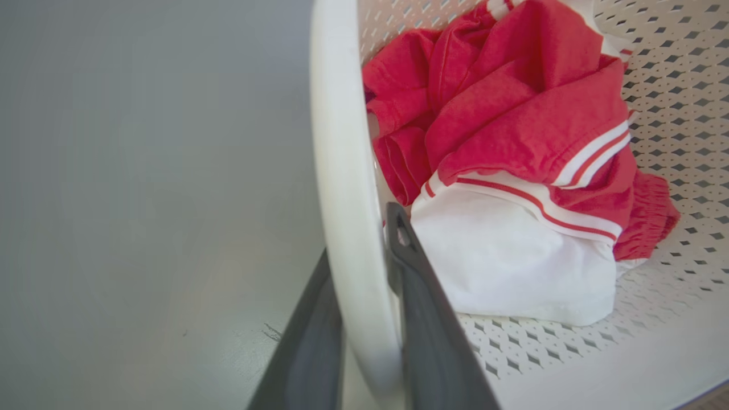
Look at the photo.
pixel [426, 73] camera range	6.8 inches.
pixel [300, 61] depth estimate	10.0 inches.
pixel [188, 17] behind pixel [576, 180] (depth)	3.7 inches.
